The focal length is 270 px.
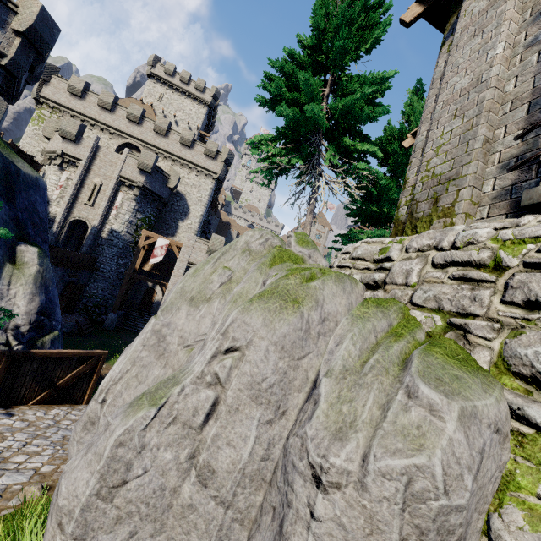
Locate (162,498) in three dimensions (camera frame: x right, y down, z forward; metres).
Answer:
(-0.86, 1.81, 2.15)

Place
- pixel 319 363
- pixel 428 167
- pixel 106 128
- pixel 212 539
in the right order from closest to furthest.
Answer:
pixel 212 539 < pixel 319 363 < pixel 428 167 < pixel 106 128

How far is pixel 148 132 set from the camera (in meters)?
31.4

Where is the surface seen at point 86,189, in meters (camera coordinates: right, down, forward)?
(-17.74, -7.79, 26.09)

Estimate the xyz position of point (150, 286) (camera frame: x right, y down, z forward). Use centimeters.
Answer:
(-1382, 179, 3103)

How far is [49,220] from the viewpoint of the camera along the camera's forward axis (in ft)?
82.5

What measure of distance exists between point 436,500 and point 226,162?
3624cm

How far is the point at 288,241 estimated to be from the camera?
7.22 meters

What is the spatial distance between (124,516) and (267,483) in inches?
42.8

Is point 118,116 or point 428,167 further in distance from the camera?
point 118,116

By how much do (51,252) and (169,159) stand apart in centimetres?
1941

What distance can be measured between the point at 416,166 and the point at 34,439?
32.6 ft

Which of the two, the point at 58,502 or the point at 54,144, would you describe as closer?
the point at 58,502

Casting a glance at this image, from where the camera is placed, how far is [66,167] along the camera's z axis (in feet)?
84.1

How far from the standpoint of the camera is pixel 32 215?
14562 mm

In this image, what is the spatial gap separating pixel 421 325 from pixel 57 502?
11.6 feet

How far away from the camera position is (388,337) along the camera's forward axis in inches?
94.8

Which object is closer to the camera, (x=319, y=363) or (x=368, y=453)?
(x=368, y=453)

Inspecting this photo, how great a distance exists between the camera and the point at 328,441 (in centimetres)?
170

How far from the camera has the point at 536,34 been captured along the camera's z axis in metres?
3.55

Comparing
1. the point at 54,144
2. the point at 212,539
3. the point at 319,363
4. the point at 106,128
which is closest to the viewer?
the point at 212,539

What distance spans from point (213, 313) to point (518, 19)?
7053 millimetres

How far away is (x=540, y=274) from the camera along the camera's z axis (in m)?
2.18
